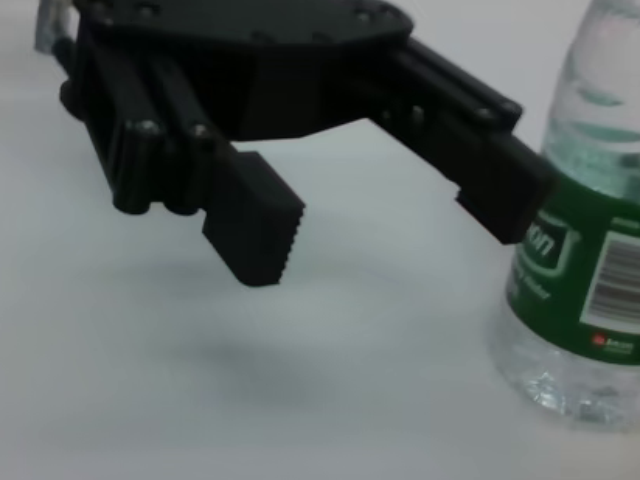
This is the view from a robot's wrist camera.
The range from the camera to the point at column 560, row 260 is 27.5 centimetres.
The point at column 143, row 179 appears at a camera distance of 18.7 centimetres.
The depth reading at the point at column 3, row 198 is 38.1 centimetres.
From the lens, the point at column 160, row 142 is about 18.5 centimetres away.
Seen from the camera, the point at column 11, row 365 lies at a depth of 29.8 centimetres.
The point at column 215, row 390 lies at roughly 29.8 centimetres from the camera.
